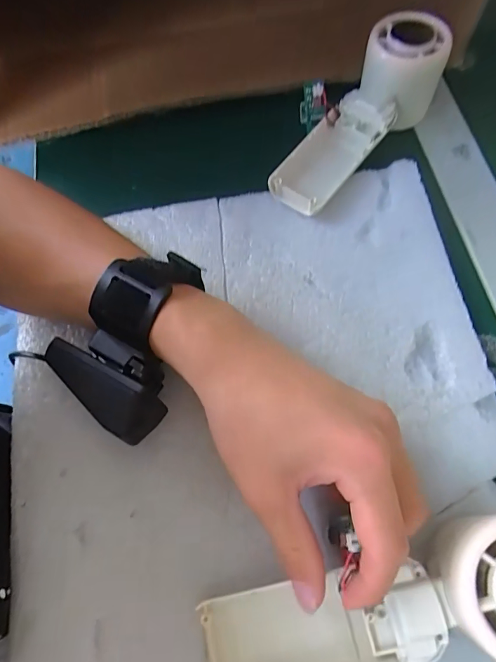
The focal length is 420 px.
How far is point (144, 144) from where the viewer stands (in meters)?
0.380

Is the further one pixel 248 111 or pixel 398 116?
pixel 248 111

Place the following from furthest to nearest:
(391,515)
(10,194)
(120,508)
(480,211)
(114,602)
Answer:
(480,211) > (10,194) > (120,508) > (114,602) > (391,515)

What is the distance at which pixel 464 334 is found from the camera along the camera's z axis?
0.259 m

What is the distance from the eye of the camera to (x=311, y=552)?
177mm

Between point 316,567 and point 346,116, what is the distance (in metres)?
0.294

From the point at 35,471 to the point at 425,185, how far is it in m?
0.308

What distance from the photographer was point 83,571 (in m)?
0.208

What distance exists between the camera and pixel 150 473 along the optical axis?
0.754ft

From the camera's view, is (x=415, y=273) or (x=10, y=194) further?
(x=415, y=273)

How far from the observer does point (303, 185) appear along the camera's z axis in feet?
0.972

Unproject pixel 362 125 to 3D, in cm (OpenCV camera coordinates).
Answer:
(8.3, -14.8, 31.3)

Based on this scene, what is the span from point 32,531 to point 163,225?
205mm

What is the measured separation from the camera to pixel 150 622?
0.197 meters

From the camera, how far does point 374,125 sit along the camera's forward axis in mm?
308

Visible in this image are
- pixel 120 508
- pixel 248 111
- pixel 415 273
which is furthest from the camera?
pixel 248 111

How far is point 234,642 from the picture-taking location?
18.8cm

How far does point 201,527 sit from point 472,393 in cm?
17.0

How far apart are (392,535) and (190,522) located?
105 mm

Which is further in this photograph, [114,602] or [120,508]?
[120,508]

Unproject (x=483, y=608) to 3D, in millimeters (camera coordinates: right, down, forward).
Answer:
(90, 107, 156)

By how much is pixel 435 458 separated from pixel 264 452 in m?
0.112

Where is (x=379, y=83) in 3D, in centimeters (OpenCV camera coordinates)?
(9.2, -17.3, 30.4)
